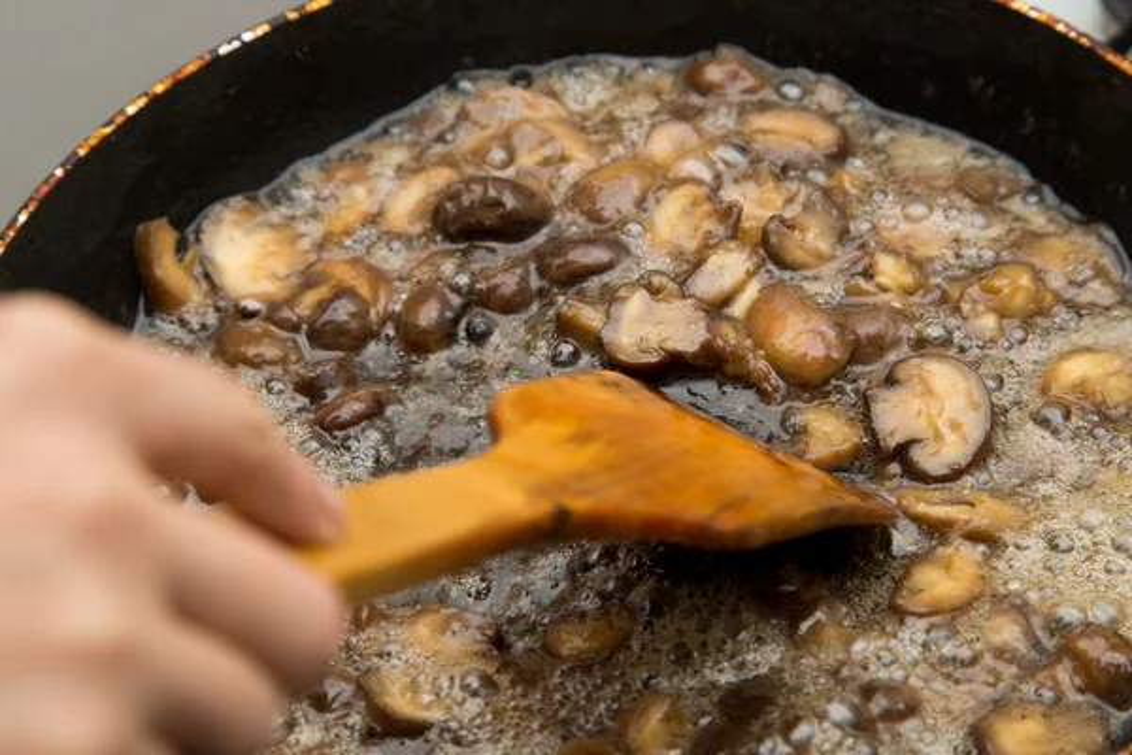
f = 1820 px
Q1. Tell me the distance from the viewpoint to the mushroom near (429, 671). Reply in plain English.
A1. From where the picture was taken, the mushroom near (429, 671) is about 18 inches away.

Q2. Check if the spot at (334, 385) is closer to camera than the wooden spatula. Return a boolean.
A2. False

Q3. Tell me how far it is between the sliced mushroom near (961, 512) and the wooden spatula near (582, 486). Reply in plain English.
A3. The Euclidean distance from the sliced mushroom near (961, 512) to the wooden spatula near (582, 486) measures 4 inches.

